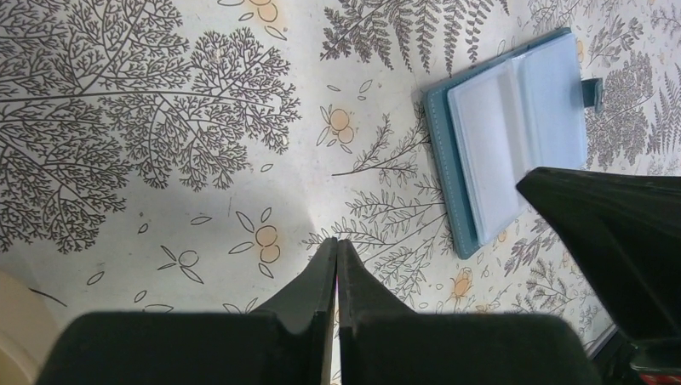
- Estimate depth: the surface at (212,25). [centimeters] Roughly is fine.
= 13
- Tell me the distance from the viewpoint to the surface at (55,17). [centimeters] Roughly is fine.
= 11
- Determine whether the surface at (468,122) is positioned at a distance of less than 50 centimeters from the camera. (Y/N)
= Y.
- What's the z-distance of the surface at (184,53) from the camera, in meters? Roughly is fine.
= 0.13
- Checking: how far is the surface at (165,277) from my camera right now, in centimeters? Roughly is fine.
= 13
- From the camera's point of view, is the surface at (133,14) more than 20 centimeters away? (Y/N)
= N.
